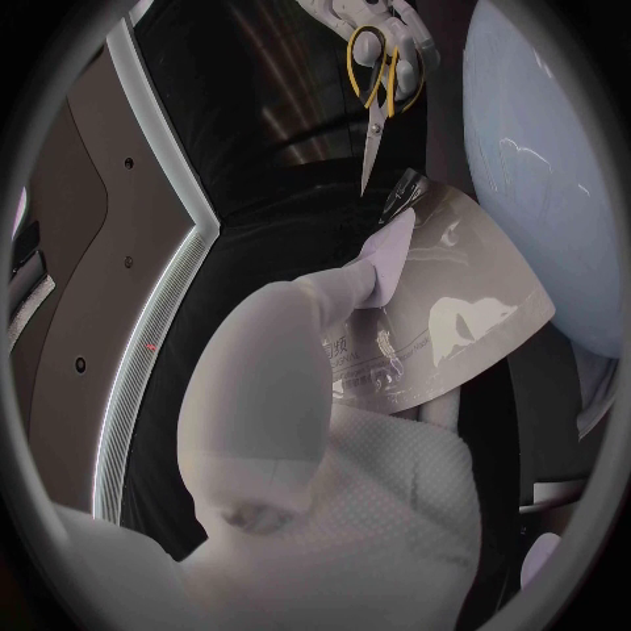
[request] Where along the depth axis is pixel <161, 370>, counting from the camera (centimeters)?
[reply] I'd say 77cm.
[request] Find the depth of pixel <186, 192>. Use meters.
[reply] 0.90m or so.
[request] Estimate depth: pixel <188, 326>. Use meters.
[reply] Pixel <188, 326> sits about 0.87m away.
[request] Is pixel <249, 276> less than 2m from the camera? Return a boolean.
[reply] True
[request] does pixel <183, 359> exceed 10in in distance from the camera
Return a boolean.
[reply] True
